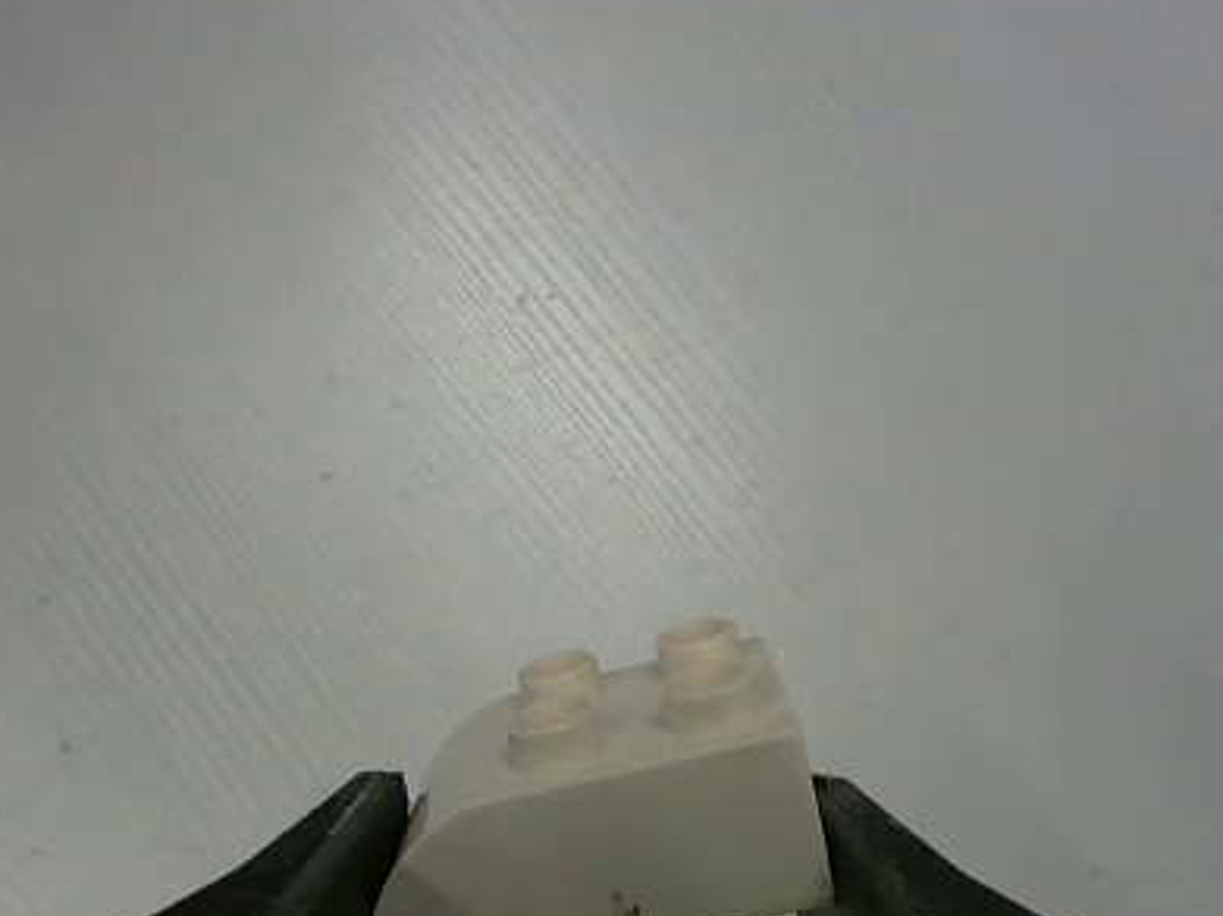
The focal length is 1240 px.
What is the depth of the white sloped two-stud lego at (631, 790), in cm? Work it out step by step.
True size ≈ 4.0 cm
Edge pixels: (407, 839), (803, 753)
Size in pixels = sqrt((803 - 407)^2 + (839 - 753)^2) = 405 px
Distance = focal length * true size / size in pixels = 1240 * 4.0 / 405 = 12.2 cm
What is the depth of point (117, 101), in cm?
31.6
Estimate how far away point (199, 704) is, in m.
0.292
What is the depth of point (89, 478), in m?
0.299
